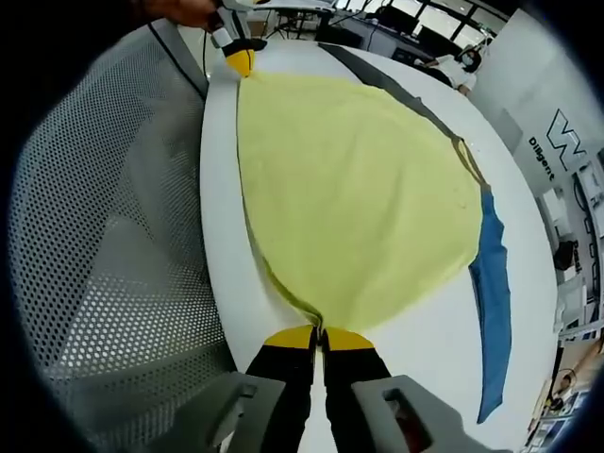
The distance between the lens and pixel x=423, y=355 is 5.9 in.
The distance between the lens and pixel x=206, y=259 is 5.9 in.
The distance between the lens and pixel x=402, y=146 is 9.5 in.
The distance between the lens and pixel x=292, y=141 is 7.9 in.
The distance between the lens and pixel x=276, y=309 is 5.5 in.
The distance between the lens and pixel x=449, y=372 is 5.8 in.
